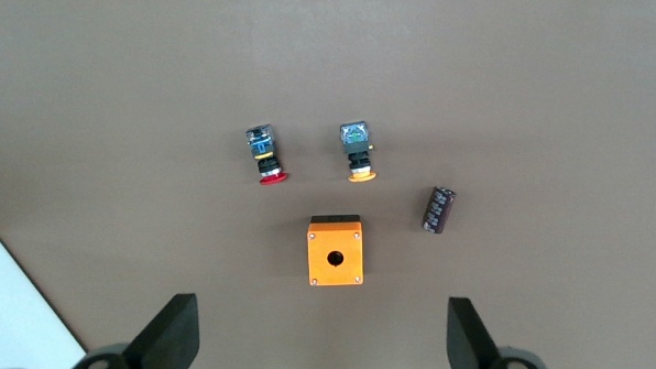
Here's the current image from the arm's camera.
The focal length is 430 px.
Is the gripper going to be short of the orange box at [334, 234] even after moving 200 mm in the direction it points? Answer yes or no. yes
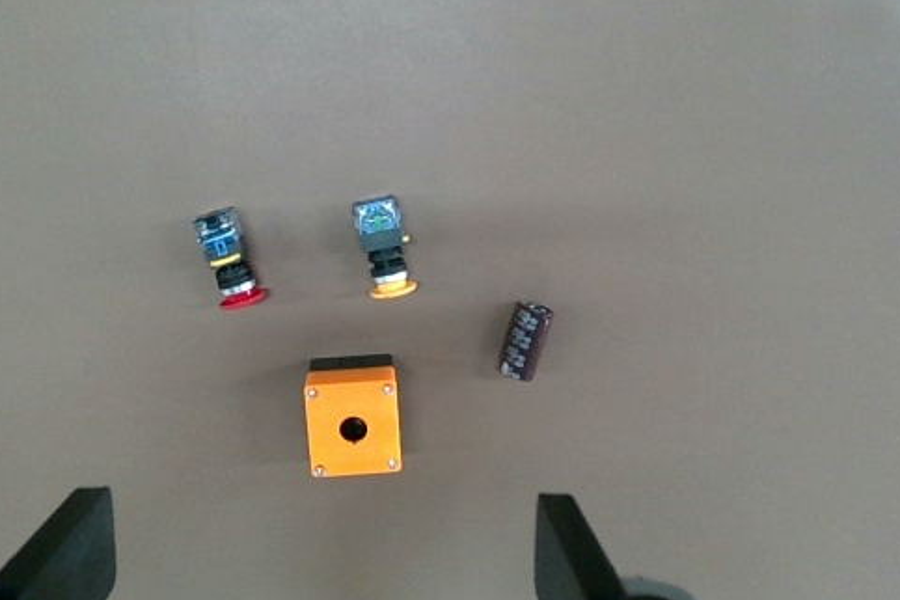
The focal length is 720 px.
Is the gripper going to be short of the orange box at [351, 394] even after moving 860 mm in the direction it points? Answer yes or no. no
